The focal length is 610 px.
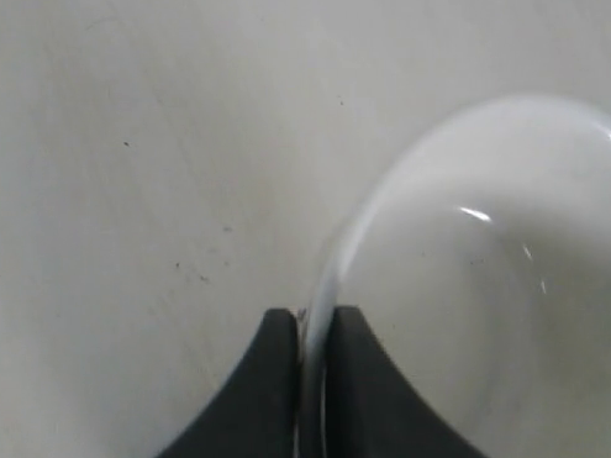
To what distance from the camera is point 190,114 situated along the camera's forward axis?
0.304 meters

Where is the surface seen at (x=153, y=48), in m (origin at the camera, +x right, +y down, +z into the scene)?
(-0.076, -0.090, 0.302)

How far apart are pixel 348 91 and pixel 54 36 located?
0.495ft

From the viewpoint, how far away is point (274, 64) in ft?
1.053

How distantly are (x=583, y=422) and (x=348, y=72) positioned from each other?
0.740ft

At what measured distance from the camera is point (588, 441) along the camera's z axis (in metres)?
0.161

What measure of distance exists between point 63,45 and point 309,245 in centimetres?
15.4

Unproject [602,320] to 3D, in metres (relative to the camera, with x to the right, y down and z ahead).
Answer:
(0.080, 0.024, 0.165)

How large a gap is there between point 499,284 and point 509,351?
0.019m

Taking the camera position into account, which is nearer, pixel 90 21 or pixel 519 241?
pixel 519 241

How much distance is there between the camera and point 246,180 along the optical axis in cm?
31.0

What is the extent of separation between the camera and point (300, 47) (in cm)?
32.7

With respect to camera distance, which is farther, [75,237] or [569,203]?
[75,237]

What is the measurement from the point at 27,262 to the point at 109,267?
3.4 centimetres

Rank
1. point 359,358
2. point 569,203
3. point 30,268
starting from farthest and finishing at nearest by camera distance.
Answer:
point 30,268
point 569,203
point 359,358

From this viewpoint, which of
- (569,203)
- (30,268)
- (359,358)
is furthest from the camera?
(30,268)

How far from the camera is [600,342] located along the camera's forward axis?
0.543 feet

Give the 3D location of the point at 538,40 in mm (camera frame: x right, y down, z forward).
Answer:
(148, -120, 378)

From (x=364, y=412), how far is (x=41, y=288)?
23.2 cm

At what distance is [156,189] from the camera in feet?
0.970

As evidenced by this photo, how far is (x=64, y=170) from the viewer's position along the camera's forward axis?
0.284 metres

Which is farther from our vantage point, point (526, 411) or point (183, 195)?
point (183, 195)

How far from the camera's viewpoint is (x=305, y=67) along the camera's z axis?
12.86 inches
